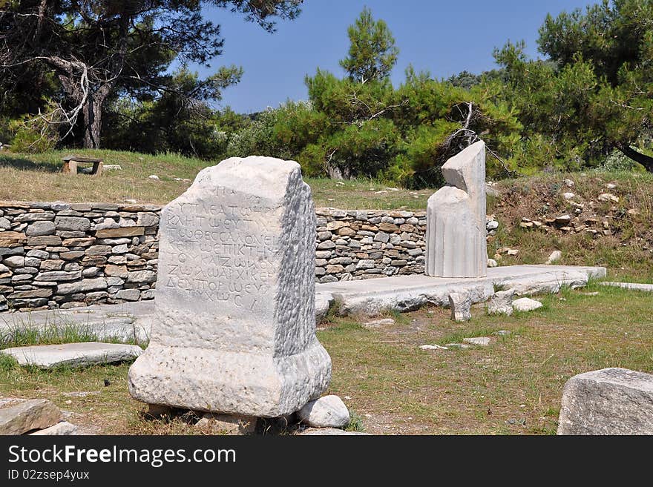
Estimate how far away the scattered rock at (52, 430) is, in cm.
311.9
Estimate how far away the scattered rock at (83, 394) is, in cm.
421.9
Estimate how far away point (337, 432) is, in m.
3.424
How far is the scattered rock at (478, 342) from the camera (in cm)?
661.3
